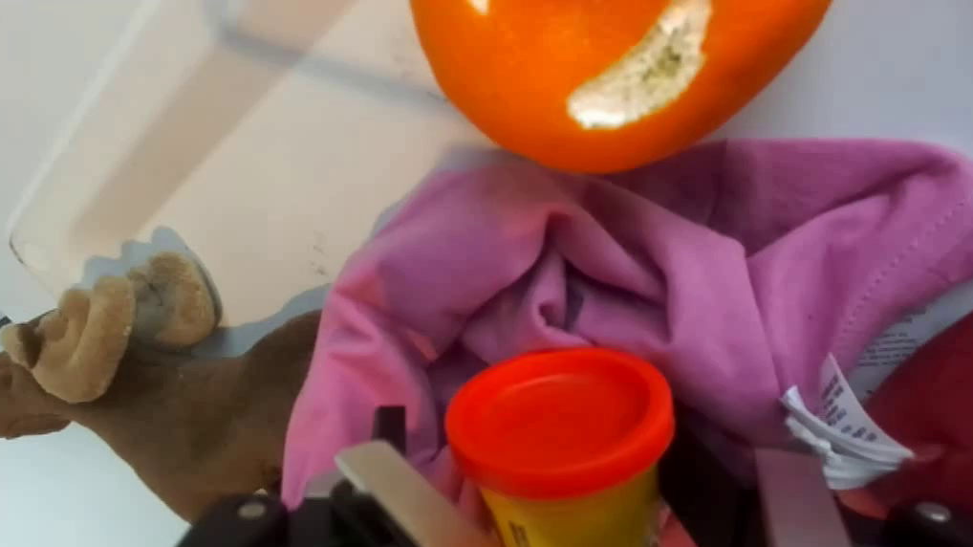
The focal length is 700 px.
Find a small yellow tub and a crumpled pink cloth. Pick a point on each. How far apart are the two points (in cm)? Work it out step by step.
Small yellow tub: pixel (577, 545), depth ~ 13.9 cm
Crumpled pink cloth: pixel (654, 250), depth ~ 16.3 cm
Gap across the image ~ 6.6 cm
Depth gap = 16.3 - 13.9 = 2.4 cm
Distance = sqrt(gap across the image**2 + depth gap**2) = sqrt(6.6**2 + 2.4**2) = 7.0 cm
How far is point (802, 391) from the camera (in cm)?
15.7
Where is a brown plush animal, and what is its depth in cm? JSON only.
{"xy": [205, 422], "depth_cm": 24.0}
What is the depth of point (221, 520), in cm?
10.7
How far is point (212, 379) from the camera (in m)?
0.25
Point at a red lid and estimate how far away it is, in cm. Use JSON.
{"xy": [558, 422], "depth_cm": 14.4}
